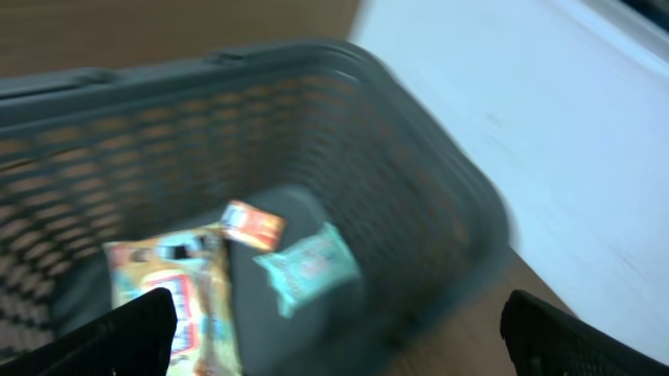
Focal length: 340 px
how far do I still have to push forward to be even with the packet @ [315, 265]
Give it in cm. Round it.
=> 30 cm in the pointing direction.
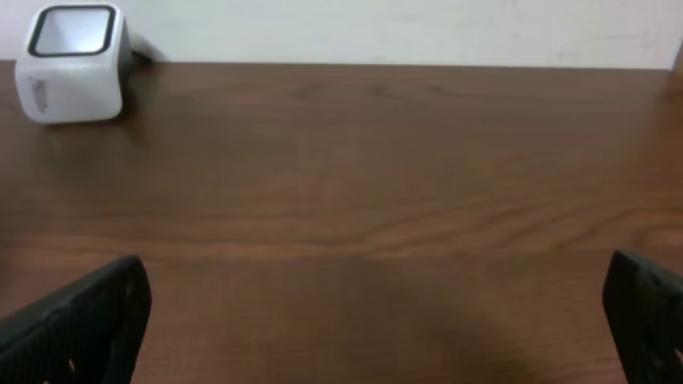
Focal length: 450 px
how far do I still have to push forward to be even with the small white scanner @ [73, 62]
Give it in cm. Round it.
=> 34 cm in the pointing direction.
